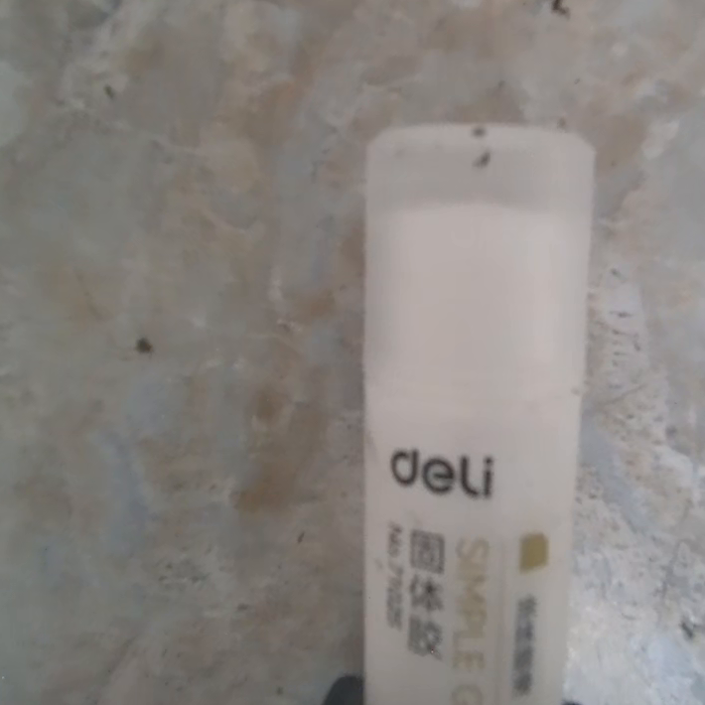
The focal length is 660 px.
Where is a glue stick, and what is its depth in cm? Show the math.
Pixel: (467, 699)
Edges: (365, 507), (571, 510)
Span in pixels = √((571 - 365)² + (510 - 507)²) = 206 px
Real span ≈ 2.2 cm
Depth = focal length · real span / span in pixels = 660 · 2.2 / 206 = 7.0 cm
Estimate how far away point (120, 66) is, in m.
0.081
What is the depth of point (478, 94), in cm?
8.8
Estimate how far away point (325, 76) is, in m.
0.085
